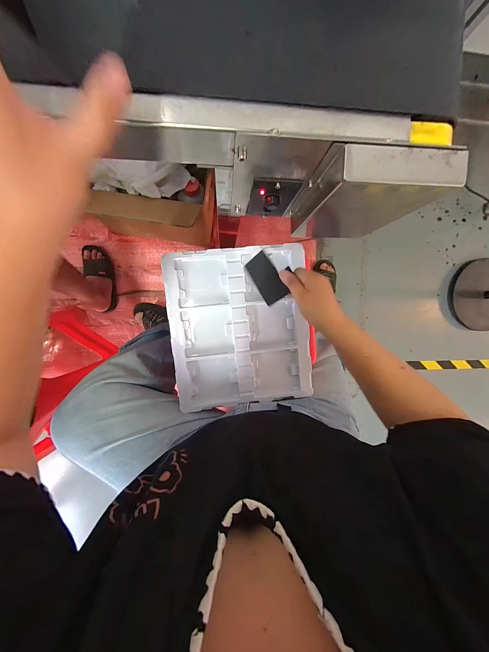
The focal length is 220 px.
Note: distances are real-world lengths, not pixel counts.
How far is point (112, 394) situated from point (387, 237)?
123.1cm

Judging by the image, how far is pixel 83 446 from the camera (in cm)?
38.7

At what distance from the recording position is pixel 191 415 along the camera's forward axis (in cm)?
44.8

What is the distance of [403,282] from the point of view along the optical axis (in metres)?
1.080

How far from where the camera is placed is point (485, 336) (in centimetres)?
104.8

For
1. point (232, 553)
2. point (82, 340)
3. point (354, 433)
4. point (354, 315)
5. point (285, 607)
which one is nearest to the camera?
point (285, 607)

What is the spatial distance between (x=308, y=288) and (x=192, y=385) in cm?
29.2

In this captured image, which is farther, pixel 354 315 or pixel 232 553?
pixel 354 315

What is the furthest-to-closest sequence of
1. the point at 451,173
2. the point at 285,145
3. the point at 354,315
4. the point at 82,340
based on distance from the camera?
the point at 354,315
the point at 82,340
the point at 285,145
the point at 451,173

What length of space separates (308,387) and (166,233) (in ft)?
2.476

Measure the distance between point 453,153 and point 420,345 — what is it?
3.645 feet

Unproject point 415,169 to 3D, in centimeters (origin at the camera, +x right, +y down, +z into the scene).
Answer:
(16.1, -14.7, 20.8)

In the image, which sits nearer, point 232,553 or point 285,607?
point 285,607

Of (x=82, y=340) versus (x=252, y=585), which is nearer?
(x=252, y=585)

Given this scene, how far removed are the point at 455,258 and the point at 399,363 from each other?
3.729 ft

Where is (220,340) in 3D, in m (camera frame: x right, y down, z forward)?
(-0.050, 0.029, 0.458)

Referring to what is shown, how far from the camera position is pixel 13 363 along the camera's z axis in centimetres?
17.9

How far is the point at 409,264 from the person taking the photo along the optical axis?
1.069 meters

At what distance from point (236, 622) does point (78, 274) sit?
2.873 ft

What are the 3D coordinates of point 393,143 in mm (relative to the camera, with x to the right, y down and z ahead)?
(137, -168, 203)

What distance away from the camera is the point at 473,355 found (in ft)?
3.527

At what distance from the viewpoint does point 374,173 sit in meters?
0.206

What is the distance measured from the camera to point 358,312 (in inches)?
39.95
